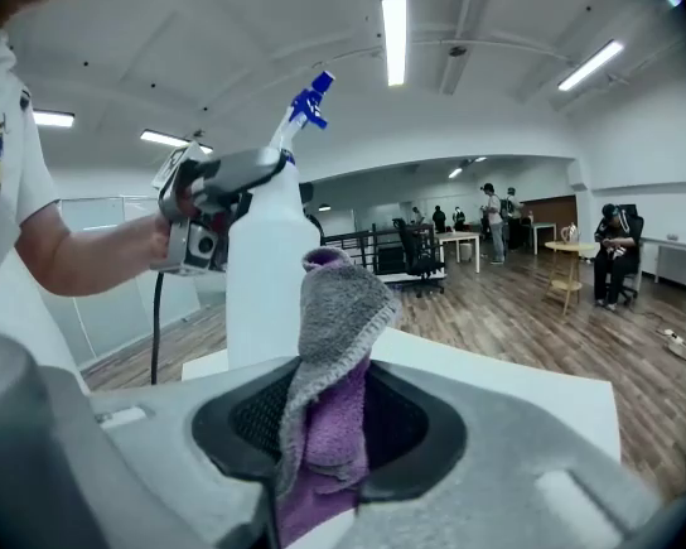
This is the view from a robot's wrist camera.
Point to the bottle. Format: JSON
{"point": [265, 269]}
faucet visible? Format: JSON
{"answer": false}
